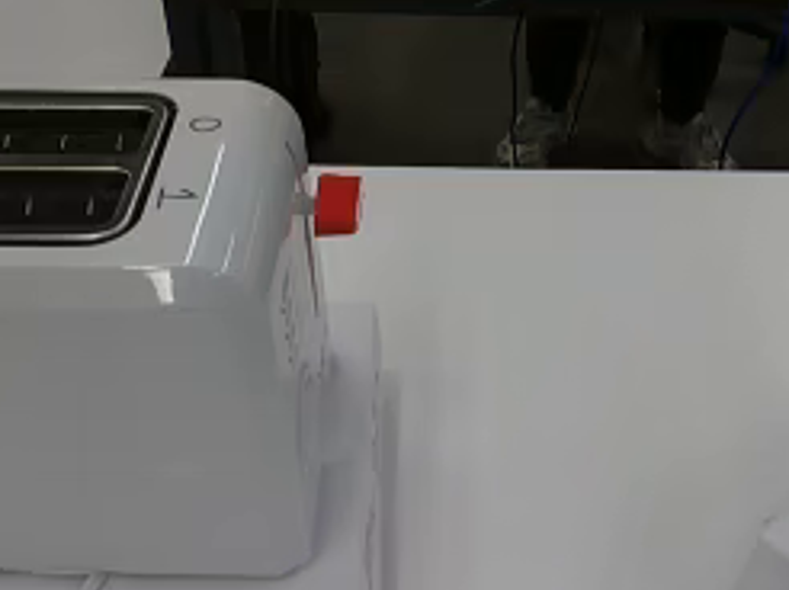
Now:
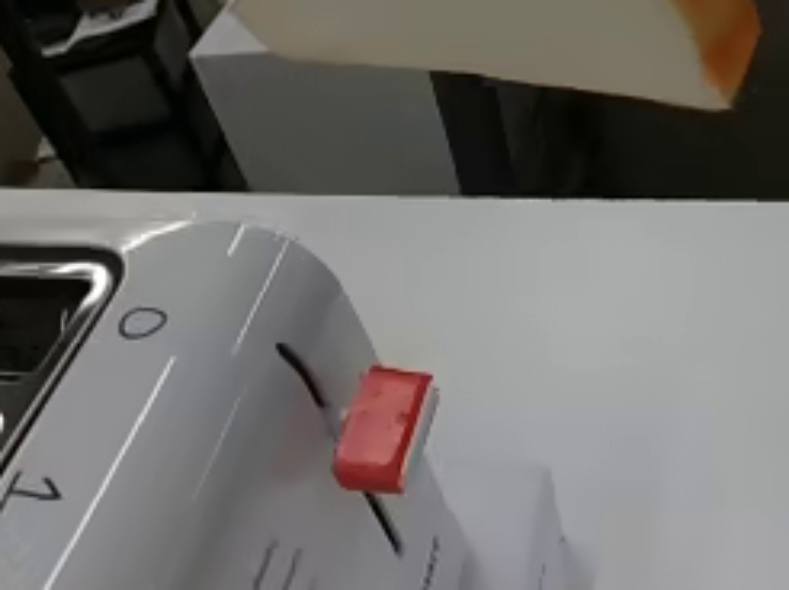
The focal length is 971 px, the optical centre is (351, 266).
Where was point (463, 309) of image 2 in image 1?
hidden
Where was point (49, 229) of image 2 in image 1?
[102, 83]
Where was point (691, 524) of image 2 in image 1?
[458, 346]
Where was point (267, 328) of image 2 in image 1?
[279, 132]
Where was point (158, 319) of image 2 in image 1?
[215, 122]
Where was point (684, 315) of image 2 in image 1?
[439, 231]
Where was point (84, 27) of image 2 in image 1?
out of view
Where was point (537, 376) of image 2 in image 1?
[344, 272]
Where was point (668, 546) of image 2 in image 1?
[445, 359]
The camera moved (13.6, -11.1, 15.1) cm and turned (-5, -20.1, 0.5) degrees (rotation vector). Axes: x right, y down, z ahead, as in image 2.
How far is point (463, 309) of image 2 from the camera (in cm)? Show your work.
Match in image 1: hidden, so can't triangulate
Depth by eye ≈ 54.2 cm
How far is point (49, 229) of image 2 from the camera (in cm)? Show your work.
Match in image 1: (102, 83)
Lens distortion: small
Corrected for the turn = (102, 83) rotated by (5, 20.1, -0.5) degrees = (445, 0)
Disparity in x = 445 - 49 = 396 px
Pixels from centre = 445 - 351 = 94 px
Depth = (focal length * move right - pixels from centre * move ahead) / disparity = (971 * 13.6 - 94 * 15.1) / 396 = (13205.6 - 1419.4) / 396 = 11786.2 / 396 = 29.8 cm
